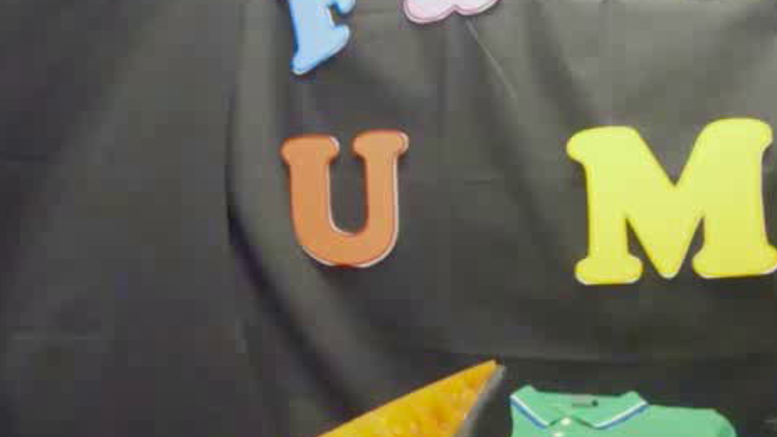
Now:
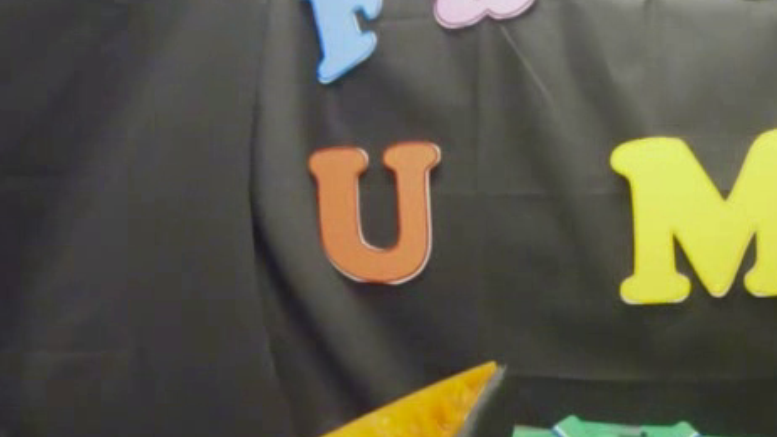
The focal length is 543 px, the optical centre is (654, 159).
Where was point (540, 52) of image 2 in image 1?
[503, 47]
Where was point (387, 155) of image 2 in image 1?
[357, 143]
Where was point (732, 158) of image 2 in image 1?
[681, 147]
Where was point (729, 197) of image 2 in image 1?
[678, 184]
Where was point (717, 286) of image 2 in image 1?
[667, 268]
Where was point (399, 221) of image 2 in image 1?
[367, 206]
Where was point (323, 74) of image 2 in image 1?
[297, 65]
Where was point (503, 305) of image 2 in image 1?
[464, 285]
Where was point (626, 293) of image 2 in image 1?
[581, 274]
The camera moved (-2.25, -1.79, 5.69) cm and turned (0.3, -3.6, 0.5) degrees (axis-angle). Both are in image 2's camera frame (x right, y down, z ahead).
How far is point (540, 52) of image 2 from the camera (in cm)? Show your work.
Match in image 1: (503, 47)
Lens distortion: too large to triangulate
Depth by eye ~ 89.9 cm
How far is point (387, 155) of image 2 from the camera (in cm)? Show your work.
Match in image 1: (357, 143)
Lens distortion: too large to triangulate
Depth by eye ~ 89.6 cm
